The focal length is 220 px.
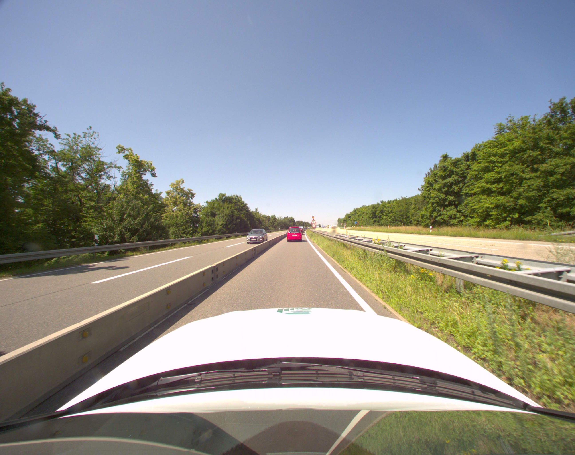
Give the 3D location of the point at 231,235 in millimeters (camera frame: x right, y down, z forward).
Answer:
(-9355, 1478, 33488)

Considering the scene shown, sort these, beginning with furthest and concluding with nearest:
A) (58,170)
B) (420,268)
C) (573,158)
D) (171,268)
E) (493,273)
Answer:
(58,170), (573,158), (171,268), (420,268), (493,273)

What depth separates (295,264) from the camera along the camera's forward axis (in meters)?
8.96

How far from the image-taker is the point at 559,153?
19.0 metres

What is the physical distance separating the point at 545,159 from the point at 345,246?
927 inches

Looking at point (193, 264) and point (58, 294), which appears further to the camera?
point (193, 264)

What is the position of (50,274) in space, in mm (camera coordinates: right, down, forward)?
(-3524, 692, 3141)

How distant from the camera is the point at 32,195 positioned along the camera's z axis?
12.4m

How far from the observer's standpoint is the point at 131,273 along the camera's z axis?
7662mm

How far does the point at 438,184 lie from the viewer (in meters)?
30.9

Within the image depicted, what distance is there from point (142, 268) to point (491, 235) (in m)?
22.6

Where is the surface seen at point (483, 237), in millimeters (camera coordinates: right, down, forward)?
(15108, 877, 16900)

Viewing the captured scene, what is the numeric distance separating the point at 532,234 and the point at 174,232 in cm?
3308

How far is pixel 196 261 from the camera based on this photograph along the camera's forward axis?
34.4 ft

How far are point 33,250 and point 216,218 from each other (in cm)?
3728

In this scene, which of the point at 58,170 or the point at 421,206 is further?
the point at 421,206

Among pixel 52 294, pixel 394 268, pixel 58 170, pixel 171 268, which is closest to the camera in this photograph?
pixel 52 294

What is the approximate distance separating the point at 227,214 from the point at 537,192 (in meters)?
38.4

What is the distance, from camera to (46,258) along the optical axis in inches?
126

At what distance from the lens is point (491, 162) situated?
72.2 feet

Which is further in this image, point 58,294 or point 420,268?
point 420,268

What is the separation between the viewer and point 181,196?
110 feet

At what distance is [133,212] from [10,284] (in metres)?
17.9
